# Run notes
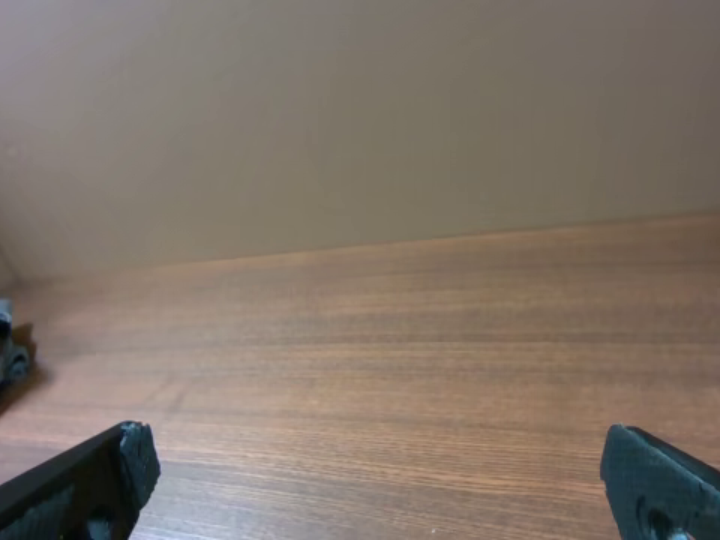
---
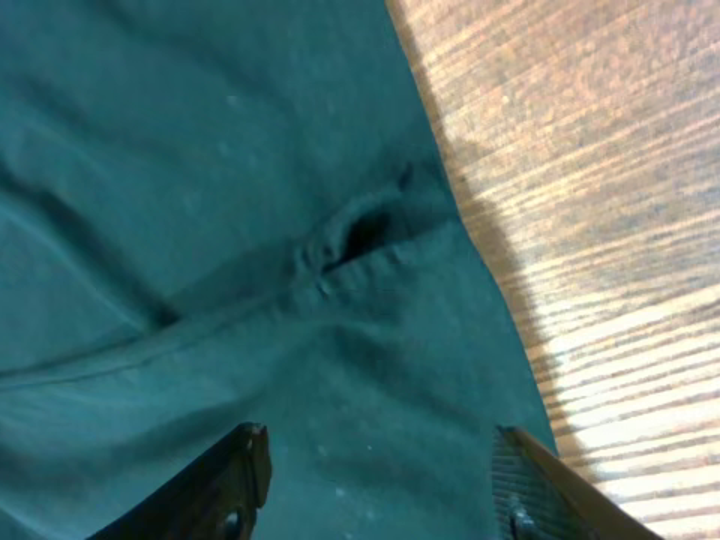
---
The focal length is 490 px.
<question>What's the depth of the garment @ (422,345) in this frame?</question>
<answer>approx. 0.161 m</answer>
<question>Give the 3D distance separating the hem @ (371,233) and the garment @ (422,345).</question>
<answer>approx. 0.041 m</answer>
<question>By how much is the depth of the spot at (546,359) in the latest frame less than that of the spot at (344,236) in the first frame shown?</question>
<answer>0.539 m</answer>
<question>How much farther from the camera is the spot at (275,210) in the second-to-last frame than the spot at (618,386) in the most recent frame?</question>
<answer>0.561 m</answer>
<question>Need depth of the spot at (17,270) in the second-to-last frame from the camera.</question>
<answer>approx. 0.964 m</answer>
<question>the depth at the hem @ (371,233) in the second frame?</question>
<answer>approx. 0.159 m</answer>
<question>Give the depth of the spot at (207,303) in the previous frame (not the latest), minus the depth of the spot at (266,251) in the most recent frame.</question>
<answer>0.456 m</answer>
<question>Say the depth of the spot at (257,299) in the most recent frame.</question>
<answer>approx. 0.189 m</answer>
